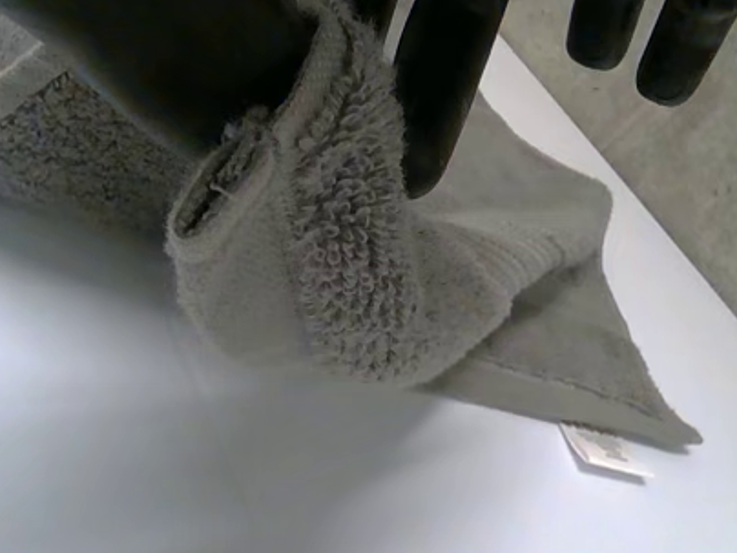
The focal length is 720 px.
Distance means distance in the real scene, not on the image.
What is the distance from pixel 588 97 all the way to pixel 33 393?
654mm

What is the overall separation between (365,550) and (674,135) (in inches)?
22.64

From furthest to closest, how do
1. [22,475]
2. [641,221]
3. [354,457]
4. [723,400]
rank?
[641,221]
[723,400]
[354,457]
[22,475]

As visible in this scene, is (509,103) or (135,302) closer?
(135,302)

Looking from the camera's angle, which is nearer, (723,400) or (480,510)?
(480,510)

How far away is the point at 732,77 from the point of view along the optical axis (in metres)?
0.621

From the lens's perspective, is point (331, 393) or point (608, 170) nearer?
point (331, 393)

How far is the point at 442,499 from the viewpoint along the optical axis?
0.236 metres

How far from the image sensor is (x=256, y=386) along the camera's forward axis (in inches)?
8.62

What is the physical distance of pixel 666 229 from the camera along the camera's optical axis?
0.664 meters

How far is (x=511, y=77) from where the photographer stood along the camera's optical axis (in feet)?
2.285

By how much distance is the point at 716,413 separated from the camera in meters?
0.440

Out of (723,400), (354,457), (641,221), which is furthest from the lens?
(641,221)

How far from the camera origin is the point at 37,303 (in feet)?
0.632

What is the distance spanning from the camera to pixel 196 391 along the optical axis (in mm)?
205

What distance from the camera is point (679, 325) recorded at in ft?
1.661

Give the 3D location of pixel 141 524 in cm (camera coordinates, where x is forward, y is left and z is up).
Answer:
(17.1, 5.3, -5.8)

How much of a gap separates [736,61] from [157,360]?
0.604 metres

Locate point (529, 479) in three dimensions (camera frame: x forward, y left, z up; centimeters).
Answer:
(27.2, -6.1, -7.6)

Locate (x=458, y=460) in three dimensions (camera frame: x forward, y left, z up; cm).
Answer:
(25.3, -3.2, -6.4)

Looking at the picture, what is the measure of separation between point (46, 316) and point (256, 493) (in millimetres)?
73

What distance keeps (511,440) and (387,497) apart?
0.253 feet

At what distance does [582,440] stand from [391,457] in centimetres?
11.7
